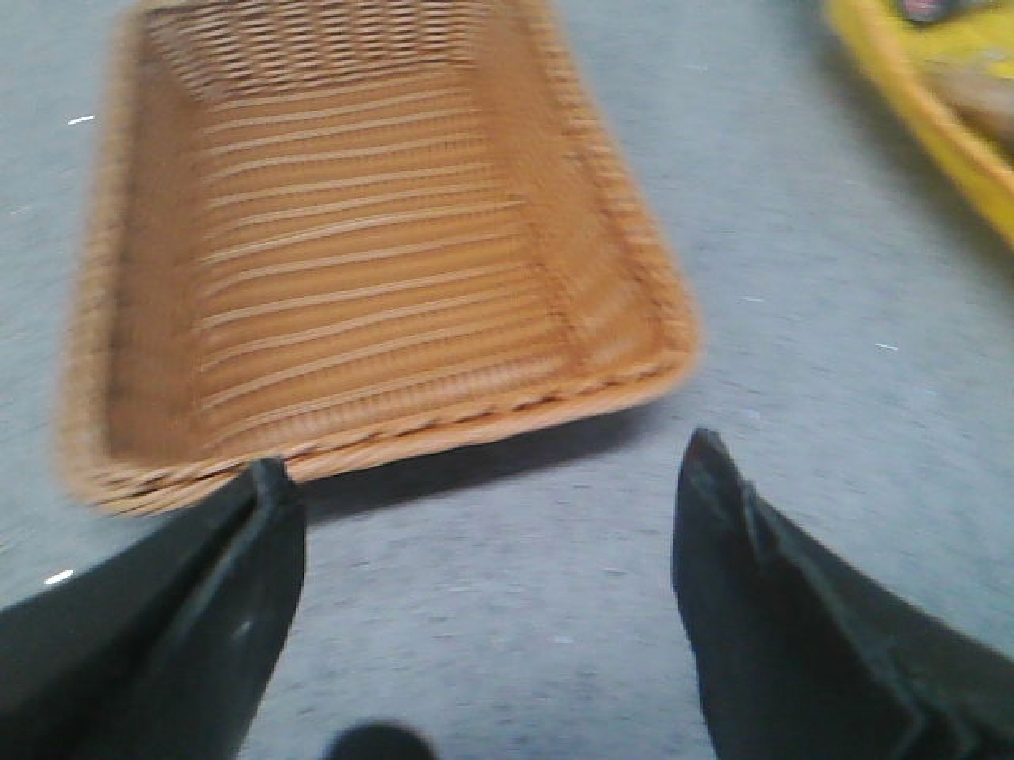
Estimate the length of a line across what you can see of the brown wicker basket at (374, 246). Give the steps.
True size ≈ 24.1 cm
Edges: (83, 270), (618, 160)
Size in pixels = √((618 − 83)² + (270 − 160)²) = 546 px
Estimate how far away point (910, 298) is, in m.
0.409
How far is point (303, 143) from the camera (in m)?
0.469
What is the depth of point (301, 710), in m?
0.283
